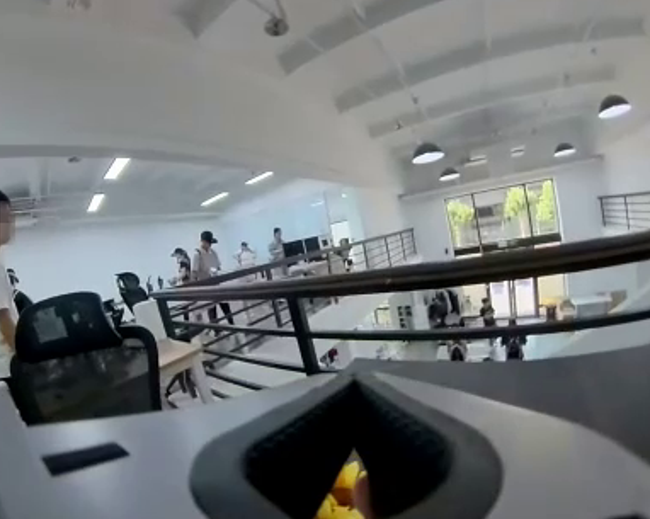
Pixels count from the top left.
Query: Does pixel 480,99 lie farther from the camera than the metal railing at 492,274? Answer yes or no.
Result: Yes
